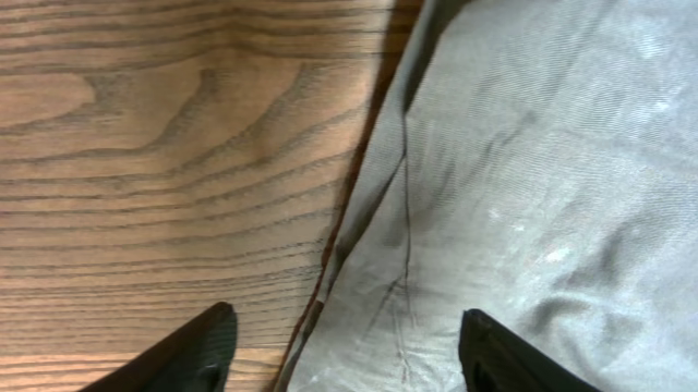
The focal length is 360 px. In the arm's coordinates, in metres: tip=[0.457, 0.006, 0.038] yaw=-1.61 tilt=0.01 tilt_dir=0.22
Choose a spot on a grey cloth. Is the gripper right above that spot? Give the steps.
Grey cloth: pixel (521, 218)
Where the gripper would land: (348, 236)
Offset right in the image ≈ 0.064 m
Offset up in the image ≈ 0.009 m
Image right, in the arm's axes = (cos(yaw), sin(yaw)) = (cos(-1.61), sin(-1.61)) = (-0.039, -0.999)
Image up, in the arm's axes = (-sin(yaw), cos(yaw)) = (0.999, -0.039)
Move = offset right · image right + offset up · image up = 0.064 · (-0.039, -0.999) + 0.009 · (0.999, -0.039) = (0.006, -0.064) m
Goal = tip + move = (0.457, 0.006) + (0.006, -0.064) = (0.463, -0.058) m
Length of the move = √(0.006² + (-0.064)²) = 0.064 m
Lined up (within 0.02 m)? 0.064 ≥ 0.02, so no
